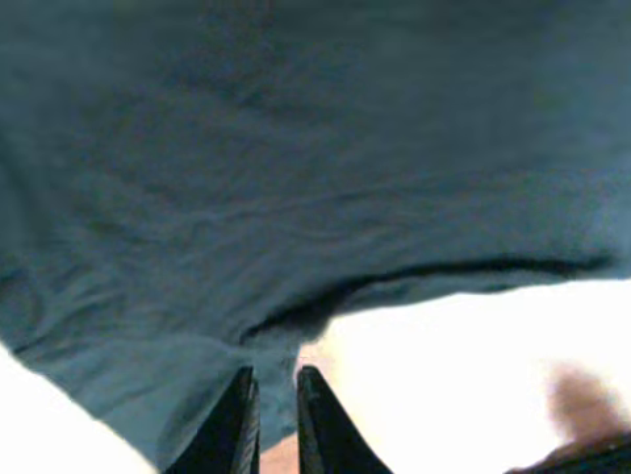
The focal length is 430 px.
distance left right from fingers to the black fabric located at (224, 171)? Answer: left by 3.7 cm
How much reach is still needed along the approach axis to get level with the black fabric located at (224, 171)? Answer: approximately 19.4 cm
